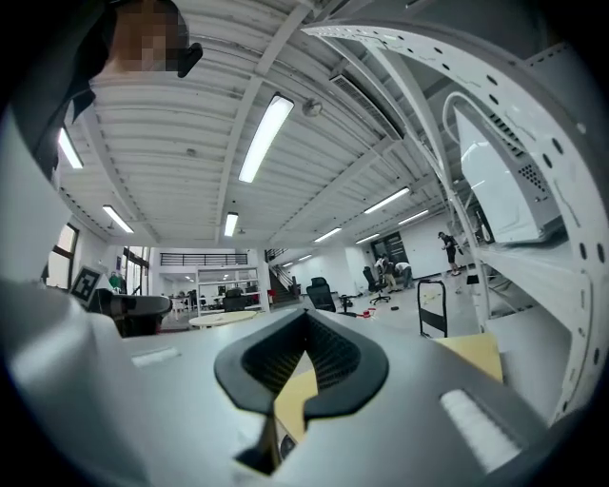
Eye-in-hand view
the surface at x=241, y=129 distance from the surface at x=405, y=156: 2.8 metres
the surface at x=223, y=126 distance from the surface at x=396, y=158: 2.9 metres
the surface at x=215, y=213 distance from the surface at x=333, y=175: 2.8 metres
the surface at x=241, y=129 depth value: 1.3 metres
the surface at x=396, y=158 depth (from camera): 2.3 metres
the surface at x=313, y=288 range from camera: 2.4 metres
